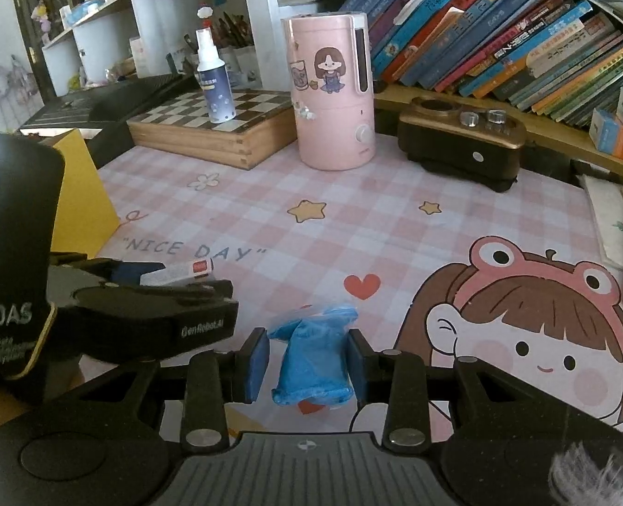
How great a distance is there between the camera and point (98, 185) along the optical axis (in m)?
0.29

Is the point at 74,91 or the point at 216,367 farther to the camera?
the point at 74,91

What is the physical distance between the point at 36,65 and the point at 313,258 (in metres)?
2.51

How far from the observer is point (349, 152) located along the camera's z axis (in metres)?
0.34

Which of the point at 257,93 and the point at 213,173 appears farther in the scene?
the point at 257,93

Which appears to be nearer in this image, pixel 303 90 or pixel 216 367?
pixel 216 367

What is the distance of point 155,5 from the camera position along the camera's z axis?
58.1cm

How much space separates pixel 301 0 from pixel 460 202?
34.4cm

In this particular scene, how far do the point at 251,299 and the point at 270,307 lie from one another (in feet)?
0.05

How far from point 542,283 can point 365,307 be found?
136mm

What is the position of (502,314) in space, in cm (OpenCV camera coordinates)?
(12.5, 4.0, 20.0)

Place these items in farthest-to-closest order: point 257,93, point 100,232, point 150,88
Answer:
1. point 150,88
2. point 257,93
3. point 100,232

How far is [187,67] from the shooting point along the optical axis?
0.70m

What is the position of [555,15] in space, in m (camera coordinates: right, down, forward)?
(0.284, -0.276, 0.253)

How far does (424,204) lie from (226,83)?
0.827ft

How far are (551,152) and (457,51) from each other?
0.17 m

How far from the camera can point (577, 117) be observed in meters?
0.31

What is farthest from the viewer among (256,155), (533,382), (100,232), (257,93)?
(257,93)

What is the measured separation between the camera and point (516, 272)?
22.5 centimetres

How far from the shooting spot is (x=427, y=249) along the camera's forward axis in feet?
0.83

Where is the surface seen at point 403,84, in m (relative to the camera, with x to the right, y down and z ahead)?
(0.132, -0.239, 0.439)

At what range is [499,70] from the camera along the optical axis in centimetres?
34.7

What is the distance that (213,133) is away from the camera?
367 mm
